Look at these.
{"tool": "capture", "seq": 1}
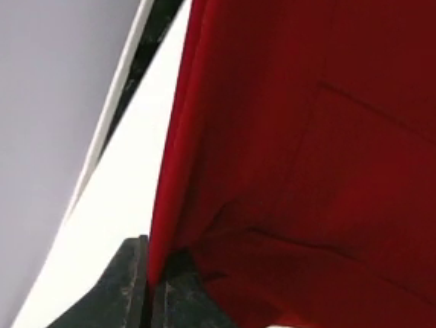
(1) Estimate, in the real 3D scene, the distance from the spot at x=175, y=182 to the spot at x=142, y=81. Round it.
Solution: Approximately 0.58 meters
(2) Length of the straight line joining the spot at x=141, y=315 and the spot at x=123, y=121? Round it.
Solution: Approximately 0.61 meters
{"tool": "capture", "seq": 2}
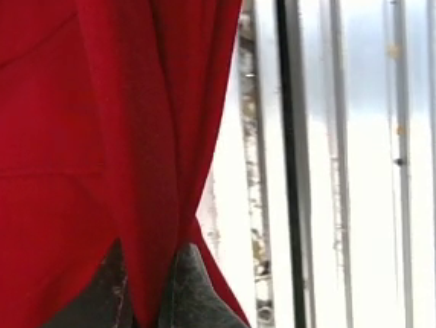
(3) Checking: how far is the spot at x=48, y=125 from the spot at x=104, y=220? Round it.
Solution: Approximately 0.04 meters
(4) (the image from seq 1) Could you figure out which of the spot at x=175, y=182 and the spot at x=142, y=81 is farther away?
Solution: The spot at x=142, y=81
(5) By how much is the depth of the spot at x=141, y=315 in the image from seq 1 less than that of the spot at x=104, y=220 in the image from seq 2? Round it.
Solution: 0.12 meters
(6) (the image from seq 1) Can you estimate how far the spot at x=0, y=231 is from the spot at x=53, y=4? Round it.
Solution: Approximately 0.27 meters
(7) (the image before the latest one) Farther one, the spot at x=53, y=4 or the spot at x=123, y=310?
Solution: The spot at x=53, y=4
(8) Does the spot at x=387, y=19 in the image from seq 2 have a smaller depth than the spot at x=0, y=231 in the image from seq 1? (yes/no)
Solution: Yes
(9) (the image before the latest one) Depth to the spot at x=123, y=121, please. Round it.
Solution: Approximately 0.69 meters
